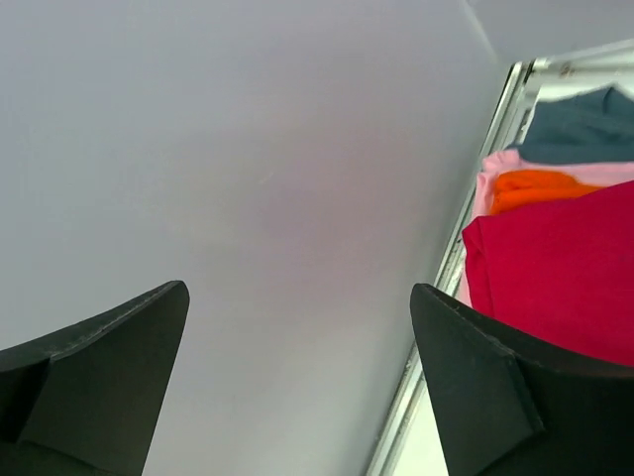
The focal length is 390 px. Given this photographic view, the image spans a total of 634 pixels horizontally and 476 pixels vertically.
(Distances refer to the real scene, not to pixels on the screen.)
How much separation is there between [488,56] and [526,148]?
0.15 metres

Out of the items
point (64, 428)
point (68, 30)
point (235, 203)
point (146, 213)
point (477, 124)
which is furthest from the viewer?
point (477, 124)

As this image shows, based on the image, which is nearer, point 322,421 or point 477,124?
point 322,421

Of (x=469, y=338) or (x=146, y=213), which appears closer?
(x=469, y=338)

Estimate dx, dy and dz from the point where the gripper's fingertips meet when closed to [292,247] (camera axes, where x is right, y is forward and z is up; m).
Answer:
(-0.011, 0.181, 0.014)

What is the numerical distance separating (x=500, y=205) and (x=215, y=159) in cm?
24.2

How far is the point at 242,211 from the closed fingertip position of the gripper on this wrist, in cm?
15.1

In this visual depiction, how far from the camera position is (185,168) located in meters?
0.25

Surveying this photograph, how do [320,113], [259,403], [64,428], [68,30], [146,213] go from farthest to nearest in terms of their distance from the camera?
[259,403]
[320,113]
[146,213]
[68,30]
[64,428]

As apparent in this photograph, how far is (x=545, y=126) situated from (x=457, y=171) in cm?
10.8

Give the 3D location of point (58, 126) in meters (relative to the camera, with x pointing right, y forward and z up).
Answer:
(-0.132, 0.199, 0.061)

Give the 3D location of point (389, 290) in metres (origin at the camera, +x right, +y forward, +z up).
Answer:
(0.089, 0.446, -0.052)

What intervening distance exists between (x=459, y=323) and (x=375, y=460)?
43.6 cm

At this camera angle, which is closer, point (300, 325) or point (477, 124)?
point (300, 325)

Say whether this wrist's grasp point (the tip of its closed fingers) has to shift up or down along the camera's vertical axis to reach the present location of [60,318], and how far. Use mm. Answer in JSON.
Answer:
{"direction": "down", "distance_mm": 27}

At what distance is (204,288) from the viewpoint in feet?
0.93

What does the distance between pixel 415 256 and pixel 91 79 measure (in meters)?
0.37

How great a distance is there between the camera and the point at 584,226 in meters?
0.28

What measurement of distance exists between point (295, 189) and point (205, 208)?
0.261 feet

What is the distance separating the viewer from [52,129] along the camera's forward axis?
19.7cm

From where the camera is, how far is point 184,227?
26.0cm

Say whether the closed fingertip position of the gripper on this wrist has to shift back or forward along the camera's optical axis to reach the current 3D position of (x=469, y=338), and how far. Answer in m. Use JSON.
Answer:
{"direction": "back", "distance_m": 0.055}

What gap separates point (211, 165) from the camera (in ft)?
0.85

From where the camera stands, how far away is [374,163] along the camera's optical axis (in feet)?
1.22

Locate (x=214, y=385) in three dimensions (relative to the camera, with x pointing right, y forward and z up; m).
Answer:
(-0.080, 0.315, -0.115)

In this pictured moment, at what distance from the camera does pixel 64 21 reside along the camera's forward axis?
18.9 cm

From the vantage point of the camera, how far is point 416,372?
1.476 feet
